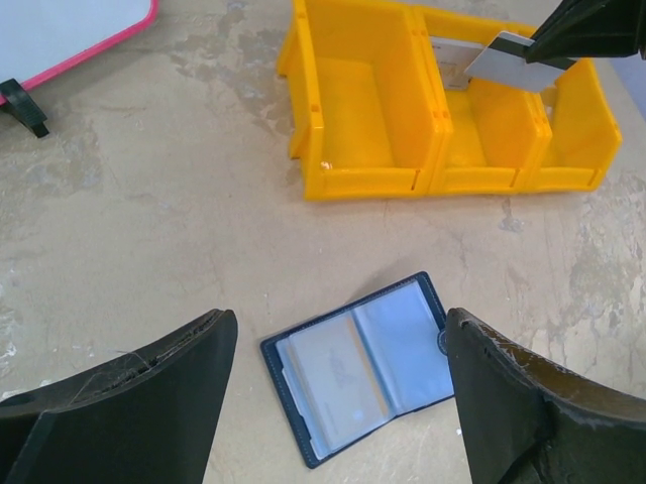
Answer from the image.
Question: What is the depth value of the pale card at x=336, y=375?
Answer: 0.347 meters

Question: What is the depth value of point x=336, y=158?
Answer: 0.422 meters

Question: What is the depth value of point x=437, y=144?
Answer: 0.377 meters

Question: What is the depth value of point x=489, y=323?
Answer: 0.420 meters

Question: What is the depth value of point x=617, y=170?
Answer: 0.557 meters

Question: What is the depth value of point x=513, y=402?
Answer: 0.082 meters

